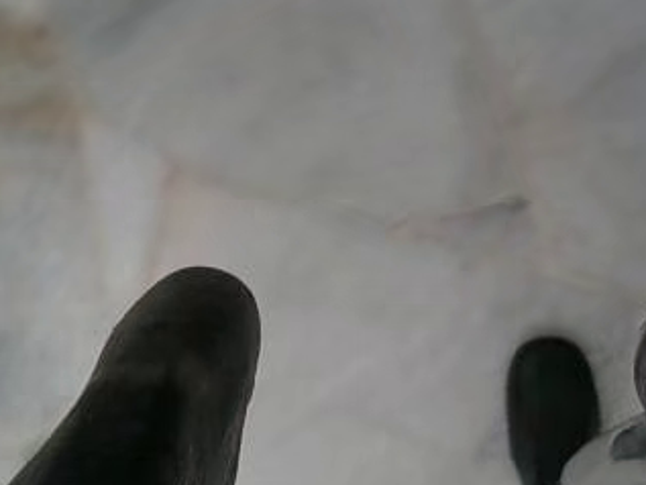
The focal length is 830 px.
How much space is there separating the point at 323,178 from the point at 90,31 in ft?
0.69

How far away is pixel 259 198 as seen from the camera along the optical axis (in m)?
0.65

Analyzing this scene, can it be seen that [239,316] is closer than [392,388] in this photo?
Yes

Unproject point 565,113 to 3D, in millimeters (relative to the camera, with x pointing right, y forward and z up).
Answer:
(184, 624, 99)

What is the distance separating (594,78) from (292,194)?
24.6 cm

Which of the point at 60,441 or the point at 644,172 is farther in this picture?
the point at 644,172

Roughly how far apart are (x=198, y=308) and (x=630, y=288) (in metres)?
0.58

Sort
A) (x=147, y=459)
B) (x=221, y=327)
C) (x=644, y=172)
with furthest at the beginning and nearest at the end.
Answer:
(x=644, y=172)
(x=221, y=327)
(x=147, y=459)

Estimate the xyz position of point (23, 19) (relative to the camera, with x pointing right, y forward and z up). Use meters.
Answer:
(-0.230, 0.669, 0.172)

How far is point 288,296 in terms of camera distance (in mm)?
645

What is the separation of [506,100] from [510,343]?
0.609 feet

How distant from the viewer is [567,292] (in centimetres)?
62.4

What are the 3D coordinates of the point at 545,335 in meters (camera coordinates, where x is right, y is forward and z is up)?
(0.171, 0.625, -0.071)

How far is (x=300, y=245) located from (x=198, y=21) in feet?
0.62

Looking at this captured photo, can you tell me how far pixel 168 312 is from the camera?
0.09m

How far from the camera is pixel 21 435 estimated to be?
0.67m

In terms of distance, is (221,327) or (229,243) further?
(229,243)

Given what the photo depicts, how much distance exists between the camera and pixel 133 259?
0.66 meters

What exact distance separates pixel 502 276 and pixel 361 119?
0.530 ft

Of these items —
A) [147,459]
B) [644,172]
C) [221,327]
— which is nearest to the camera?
[147,459]

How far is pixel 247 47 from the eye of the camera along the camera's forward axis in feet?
2.14

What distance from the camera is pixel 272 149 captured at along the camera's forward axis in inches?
25.57

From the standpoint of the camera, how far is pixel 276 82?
65.1 centimetres
